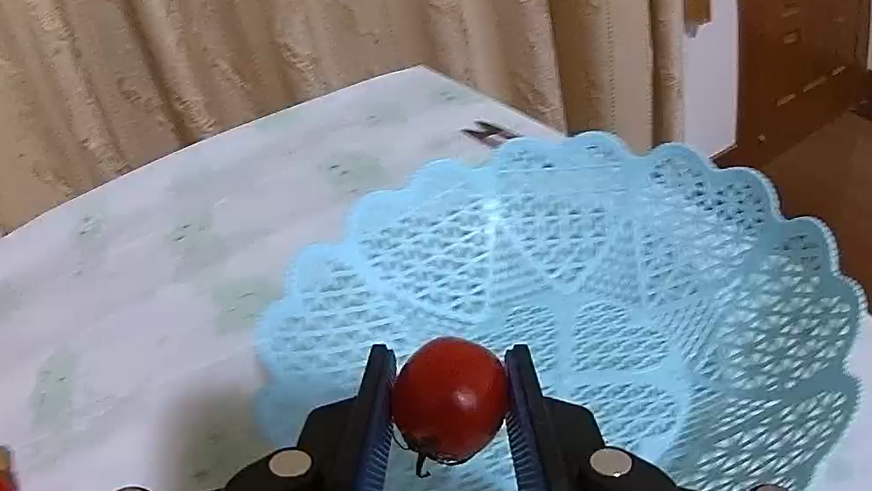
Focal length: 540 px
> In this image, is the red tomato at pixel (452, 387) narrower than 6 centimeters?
yes
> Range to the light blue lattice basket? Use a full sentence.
The light blue lattice basket has a depth from the camera of 23.5 centimeters.
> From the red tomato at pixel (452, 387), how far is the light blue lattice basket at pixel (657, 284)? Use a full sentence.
The 3D distance between the red tomato at pixel (452, 387) and the light blue lattice basket at pixel (657, 284) comes to 16.4 centimeters.
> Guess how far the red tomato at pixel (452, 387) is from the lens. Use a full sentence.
The red tomato at pixel (452, 387) appears at a camera distance of 10.2 centimeters.
